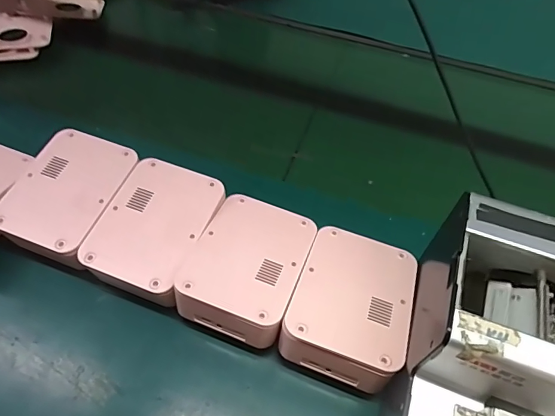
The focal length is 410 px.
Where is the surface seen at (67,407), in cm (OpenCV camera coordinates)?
(-17.4, 16.5, 34.2)

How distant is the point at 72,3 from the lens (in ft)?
2.243

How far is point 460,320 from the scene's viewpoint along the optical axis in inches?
9.83

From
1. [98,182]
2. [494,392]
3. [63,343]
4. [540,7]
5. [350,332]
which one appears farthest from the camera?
[540,7]

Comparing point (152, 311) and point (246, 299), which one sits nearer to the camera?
point (246, 299)

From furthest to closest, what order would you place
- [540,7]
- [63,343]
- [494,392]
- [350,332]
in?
[540,7] → [63,343] → [350,332] → [494,392]

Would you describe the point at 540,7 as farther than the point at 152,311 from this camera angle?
Yes

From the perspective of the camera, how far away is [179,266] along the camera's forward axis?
0.363 meters

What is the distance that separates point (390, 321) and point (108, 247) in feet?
0.846

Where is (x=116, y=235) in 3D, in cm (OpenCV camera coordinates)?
(-15.0, 2.6, 38.4)

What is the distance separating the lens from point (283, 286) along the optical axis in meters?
0.355

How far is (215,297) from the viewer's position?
0.343m

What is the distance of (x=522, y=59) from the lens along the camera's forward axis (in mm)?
828

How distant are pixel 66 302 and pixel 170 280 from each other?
0.381ft

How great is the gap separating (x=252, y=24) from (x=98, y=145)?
0.511m

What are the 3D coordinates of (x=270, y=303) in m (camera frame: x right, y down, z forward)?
(-0.006, 0.080, 0.343)

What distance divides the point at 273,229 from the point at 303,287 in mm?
69

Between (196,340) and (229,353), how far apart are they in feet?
0.107

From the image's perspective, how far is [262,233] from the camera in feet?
1.292

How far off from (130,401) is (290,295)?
16.1 centimetres

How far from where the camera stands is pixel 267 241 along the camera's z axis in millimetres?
387

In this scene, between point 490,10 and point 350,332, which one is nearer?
point 350,332

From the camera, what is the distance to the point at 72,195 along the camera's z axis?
40.6 centimetres
